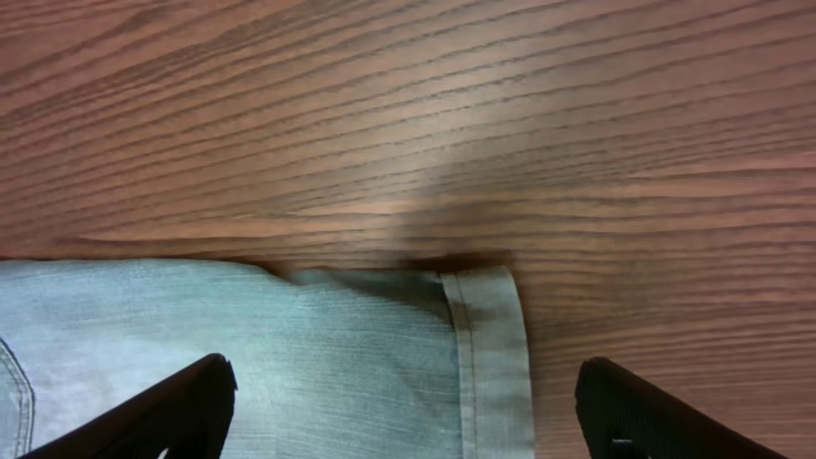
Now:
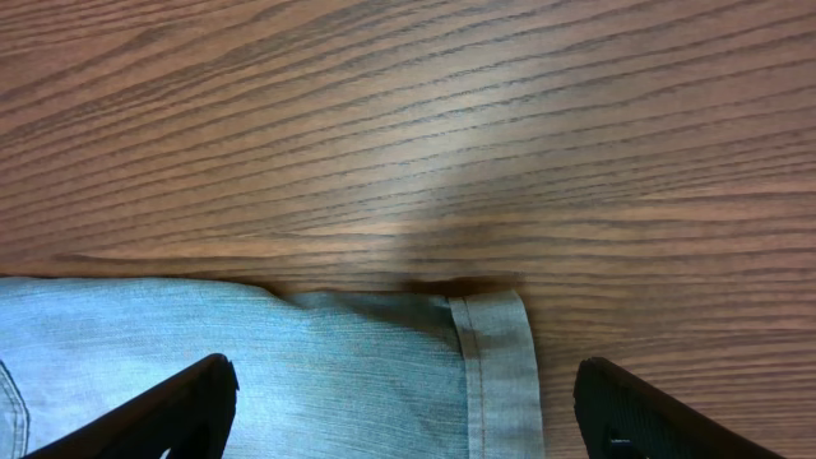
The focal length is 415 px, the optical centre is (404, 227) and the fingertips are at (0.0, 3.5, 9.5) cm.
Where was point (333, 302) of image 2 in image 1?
[328, 278]
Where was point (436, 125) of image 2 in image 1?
[430, 105]
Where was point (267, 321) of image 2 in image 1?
[263, 299]
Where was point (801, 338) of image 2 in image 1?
[780, 310]
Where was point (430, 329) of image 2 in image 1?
[423, 303]
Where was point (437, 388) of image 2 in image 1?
[430, 360]
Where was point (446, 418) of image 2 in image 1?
[439, 389]
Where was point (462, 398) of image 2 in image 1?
[454, 369]
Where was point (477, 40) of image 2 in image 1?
[470, 20]
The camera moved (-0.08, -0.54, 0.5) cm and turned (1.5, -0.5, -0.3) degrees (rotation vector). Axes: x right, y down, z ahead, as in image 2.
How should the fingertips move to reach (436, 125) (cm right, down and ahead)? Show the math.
Match in image 1: (430, 105)
Lens distortion: small
With the camera's turn undone = (430, 105) rotated by (-1.5, 0.5, 0.3) degrees = (434, 117)
Disparity in y = 117 − 125 = -8 px, too small to triangulate
Depth ≈ 21.0 cm
Right of the camera = (x − centre x) × depth / focal length = (436 − 404) × 21.0 / 415 = 1.6 cm
Down from the camera = (y − centre y) × depth / focal length = (125 − 227) × 21.0 / 415 = -5.2 cm
From the fingertips = (right, down, depth) − fingertips = (1.6, -5.2, 21.0) − (0.0, 3.5, 9.5) = (1.6, -8.7, 11.5) cm
Between the fingers? no
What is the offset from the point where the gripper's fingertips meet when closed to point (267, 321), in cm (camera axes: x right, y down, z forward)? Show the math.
Match in image 1: (263, 299)
Lens distortion: small
With the camera's turn undone = (263, 299) rotated by (-1.5, 0.5, 0.3) degrees = (266, 309)
Disparity in y = 309 − 321 = -12 px
Pixels from centre = 309 − 227 = 82 px
Depth = (focal length × move down − pixels from centre × move ahead) / disparity = (415 × (-0.54) − 82 × 0.5) / (-12) = (-224.1 − 41) / (-12) = -265.1 / (-12) = 22.1 cm
Right of the camera = (x − centre x) × depth / focal length = (267 − 404) × 22.1 / 415 = -7.3 cm
Down from the camera = (y − centre y) × depth / focal length = (321 − 227) × 22.1 / 415 = 5.0 cm
From the fingertips = (right, down, depth) − fingertips = (-7.3, 5.0, 22.1) − (0.0, 3.5, 9.5) = (-7.3, 1.5, 12.6) cm
Between the fingers? no
